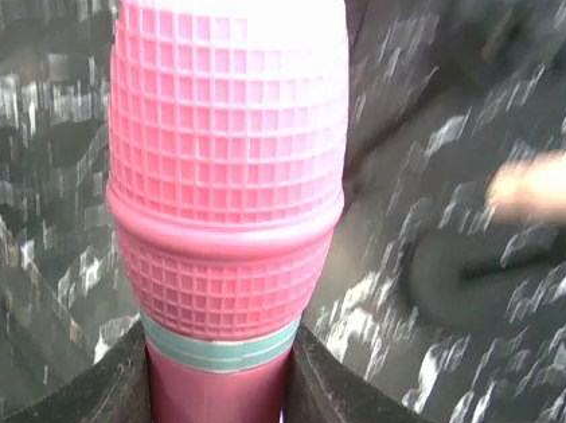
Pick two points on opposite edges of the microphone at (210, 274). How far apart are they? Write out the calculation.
Real span ~ 3.6 cm
Edges: (127, 272), (318, 278)
Span in the image = sqrt((318 - 127)**2 + (278 - 272)**2) = 191 px
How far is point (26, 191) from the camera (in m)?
0.45
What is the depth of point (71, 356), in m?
0.44
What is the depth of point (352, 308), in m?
0.49
